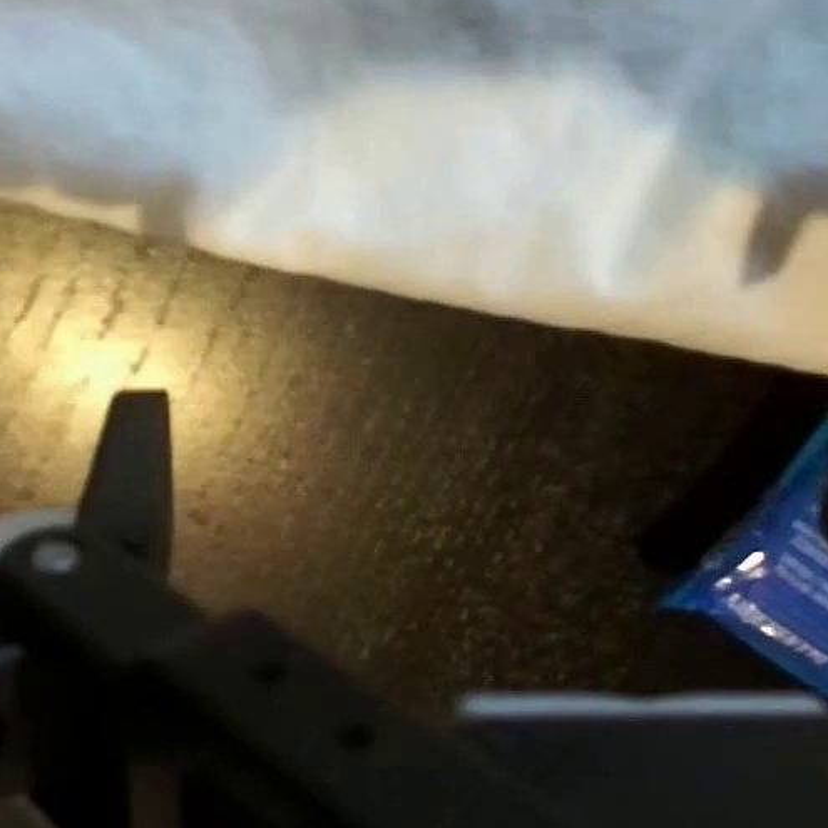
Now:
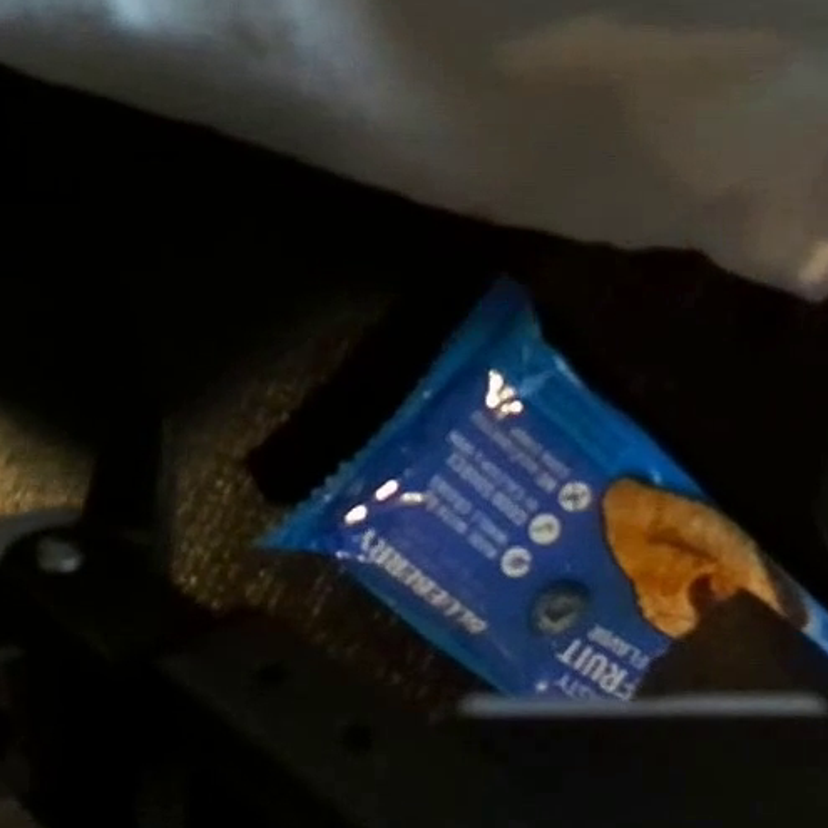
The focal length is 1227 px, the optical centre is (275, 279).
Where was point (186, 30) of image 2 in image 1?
[641, 291]
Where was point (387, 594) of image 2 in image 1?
[750, 639]
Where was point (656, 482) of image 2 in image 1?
out of view
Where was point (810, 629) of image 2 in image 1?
out of view
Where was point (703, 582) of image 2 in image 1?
out of view
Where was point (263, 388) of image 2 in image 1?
[669, 496]
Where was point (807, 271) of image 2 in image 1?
out of view
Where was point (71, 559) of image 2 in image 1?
on the gripper
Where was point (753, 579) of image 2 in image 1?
out of view
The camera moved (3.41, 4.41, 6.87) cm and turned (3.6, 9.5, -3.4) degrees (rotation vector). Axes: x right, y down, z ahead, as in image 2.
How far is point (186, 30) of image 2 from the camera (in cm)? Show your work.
In image 1: (641, 291)
Lens distortion: small
Without the rotation = (641, 291) rotated by (-3.6, -9.5, 3.4) degrees = (425, 382)
Shift in y = 382 - 30 = 352 px
Pixels from centre = 382 - 279 = 103 px
Depth = (focal length · move down - pixels from centre · move ahead) / shift = (1227 · 4.41 - 103 · 6.87) / 352 = (5411.07 - 707.61) / 352 = 4703.46 / 352 = 13.4 cm
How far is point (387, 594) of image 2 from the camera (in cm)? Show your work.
In image 1: (750, 639)
Lens distortion: small
Without the rotation = (750, 639) rotated by (-3.6, -9.5, 3.4) degrees = (512, 726)
Shift in y = 726 - 594 = 132 px
Pixels from centre = 726 - 279 = 447 px
Depth = (focal length · move down - pixels from centre · move ahead) / shift = (1227 · 4.41 - 447 · 6.87) / 132 = (5411.07 - 3070.89) / 132 = 2340.18 / 132 = 17.7 cm
